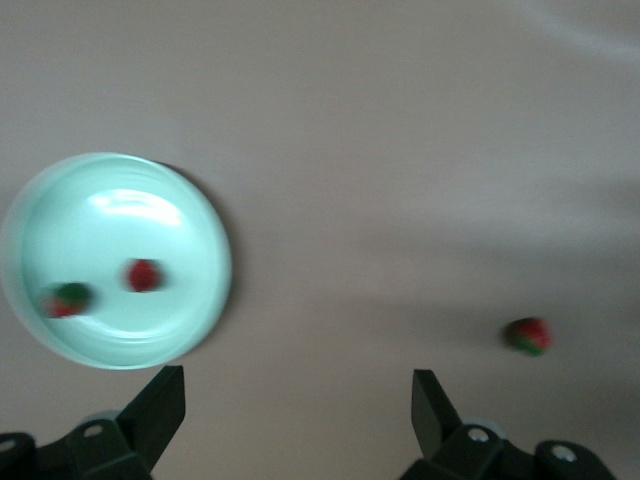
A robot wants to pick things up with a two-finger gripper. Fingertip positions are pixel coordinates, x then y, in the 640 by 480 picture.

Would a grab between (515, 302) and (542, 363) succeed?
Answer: Yes

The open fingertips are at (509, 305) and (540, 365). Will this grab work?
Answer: Yes

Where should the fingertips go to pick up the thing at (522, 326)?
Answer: [[512, 357], [545, 309]]

